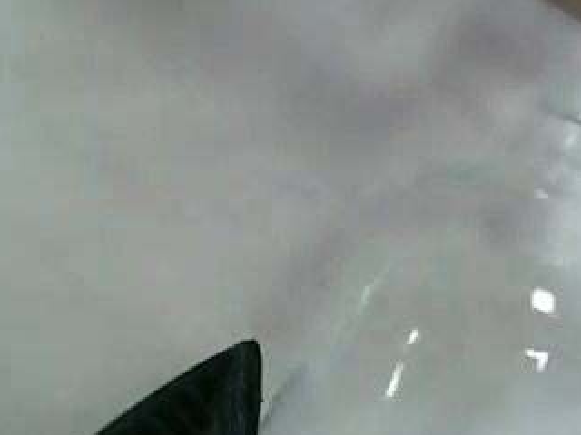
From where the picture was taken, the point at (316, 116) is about 14.8 centimetres away.
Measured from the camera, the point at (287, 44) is 14.9 centimetres away.
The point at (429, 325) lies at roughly 14.5 centimetres from the camera.
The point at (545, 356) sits 14.0 centimetres from the camera.
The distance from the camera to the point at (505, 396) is 14.2 centimetres.
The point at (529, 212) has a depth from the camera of 14.0 centimetres.
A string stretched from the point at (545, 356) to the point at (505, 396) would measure 1.0 centimetres.
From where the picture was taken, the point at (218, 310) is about 15.4 centimetres away.
